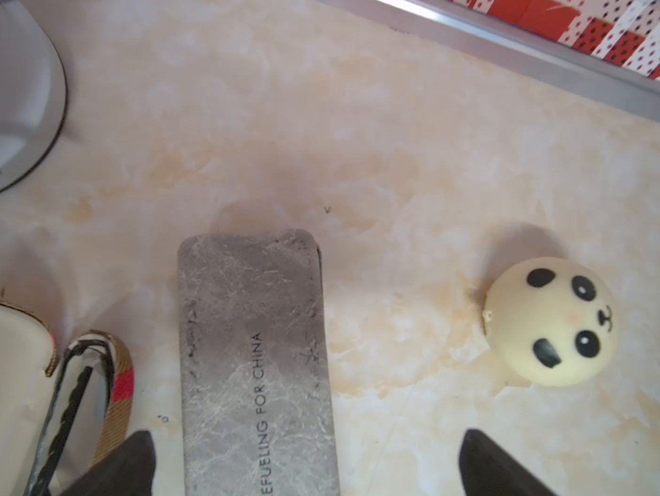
The closed grey marbled case at (255, 380) lies roughly 0.050 meters from the fingertips.
